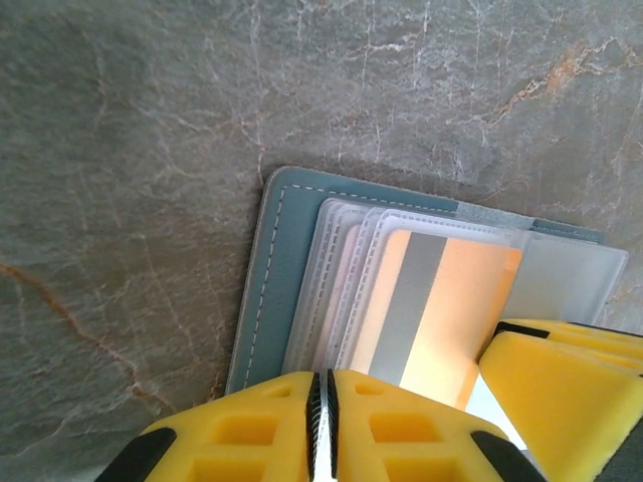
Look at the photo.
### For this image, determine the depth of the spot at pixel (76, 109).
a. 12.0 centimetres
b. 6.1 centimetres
b.

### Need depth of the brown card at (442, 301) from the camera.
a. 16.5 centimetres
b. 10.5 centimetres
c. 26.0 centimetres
b.

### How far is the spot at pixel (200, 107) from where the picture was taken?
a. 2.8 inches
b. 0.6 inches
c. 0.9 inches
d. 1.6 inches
a.

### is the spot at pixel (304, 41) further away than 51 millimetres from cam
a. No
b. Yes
b.

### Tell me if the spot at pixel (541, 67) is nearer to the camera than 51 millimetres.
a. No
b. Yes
a.

